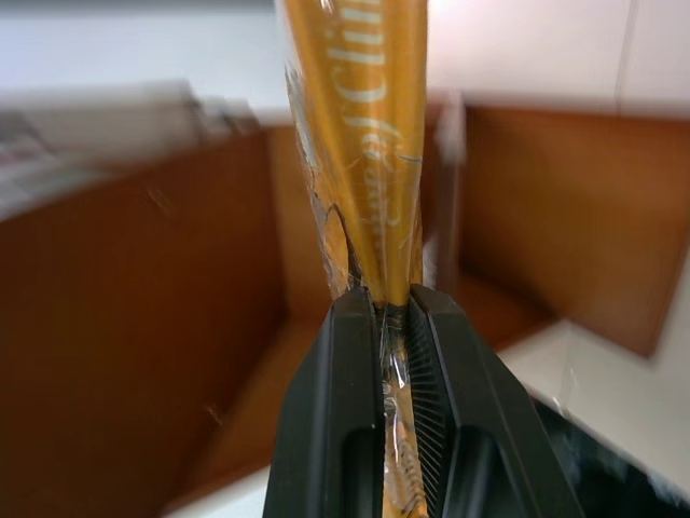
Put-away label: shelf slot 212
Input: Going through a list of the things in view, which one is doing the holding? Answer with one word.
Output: Gripper
Input: How far is the yellow-orange book located at (360, 163) from me, looking through this camera? Round it.
Output: Its depth is about 0.08m.
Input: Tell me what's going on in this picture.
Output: Two black gripper jaws are pinching a worn yellow-orange item with pale lettering and a shiny clear covering. Behind it are blurry brown panels that form open compartments, with a pale surface around them. Something light and stacked is blurred at the left.
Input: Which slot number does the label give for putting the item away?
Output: Slot 212
Input: I'd like to know which is nearer the camera: point (340, 158) or point (650, 335).
Output: That's point (340, 158).
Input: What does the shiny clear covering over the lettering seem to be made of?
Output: Clear plastic
Input: I need the actual distance from point (373, 121) to point (424, 400), not the on-screen one. Round it.
Output: Best guess: 0.05m.
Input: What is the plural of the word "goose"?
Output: Geese
